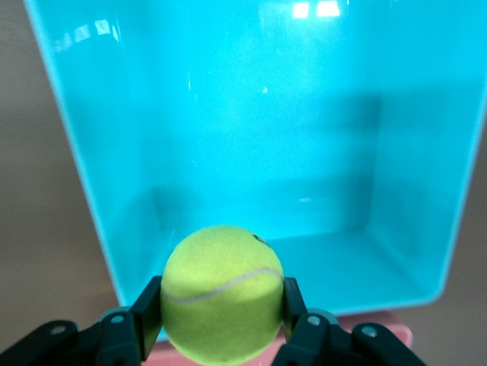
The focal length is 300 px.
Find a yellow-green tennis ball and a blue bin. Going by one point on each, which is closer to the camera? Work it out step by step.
Yellow-green tennis ball: at (222, 287), depth: about 12.7 cm
Blue bin: at (313, 125), depth: about 26.9 cm
Compare the depths: 12.7 < 26.9
Answer: yellow-green tennis ball
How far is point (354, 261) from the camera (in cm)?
27.1
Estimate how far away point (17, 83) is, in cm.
23.1
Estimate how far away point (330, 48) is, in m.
0.245
